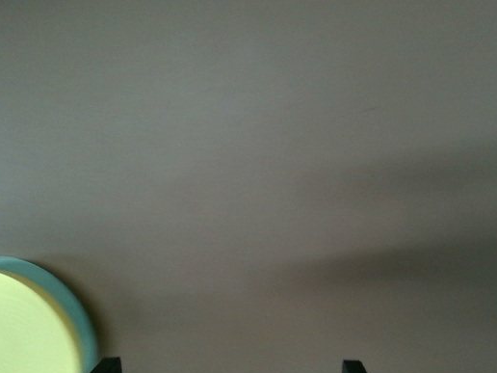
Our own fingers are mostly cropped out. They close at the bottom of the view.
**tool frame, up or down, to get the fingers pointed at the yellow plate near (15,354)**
Go down.

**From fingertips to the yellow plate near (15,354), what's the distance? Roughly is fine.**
Estimated at 35 cm.

